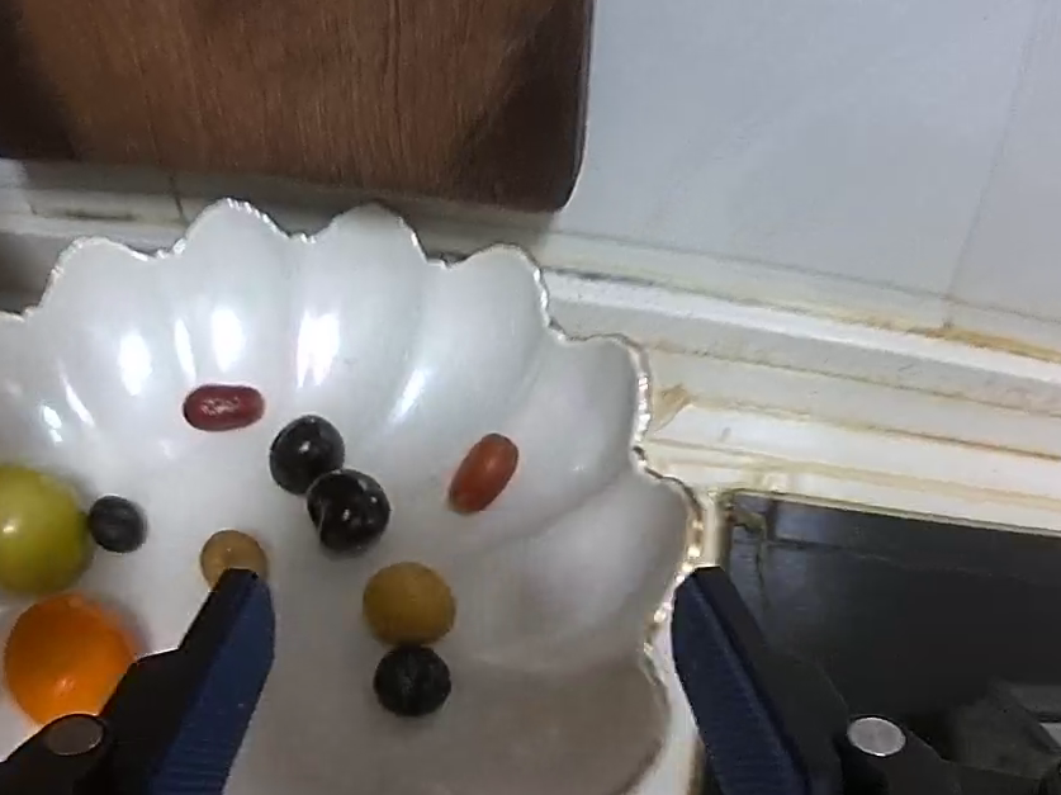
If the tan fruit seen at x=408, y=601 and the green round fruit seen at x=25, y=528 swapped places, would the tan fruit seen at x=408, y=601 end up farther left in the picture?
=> yes
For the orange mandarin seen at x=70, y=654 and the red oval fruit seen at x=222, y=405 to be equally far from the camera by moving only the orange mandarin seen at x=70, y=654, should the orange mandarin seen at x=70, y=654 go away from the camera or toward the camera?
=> away from the camera
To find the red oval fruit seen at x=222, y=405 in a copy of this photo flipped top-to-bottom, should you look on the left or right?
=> left
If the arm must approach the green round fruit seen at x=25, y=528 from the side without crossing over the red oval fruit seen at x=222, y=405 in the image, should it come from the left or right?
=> left
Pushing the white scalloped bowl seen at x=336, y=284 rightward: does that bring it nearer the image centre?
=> yes
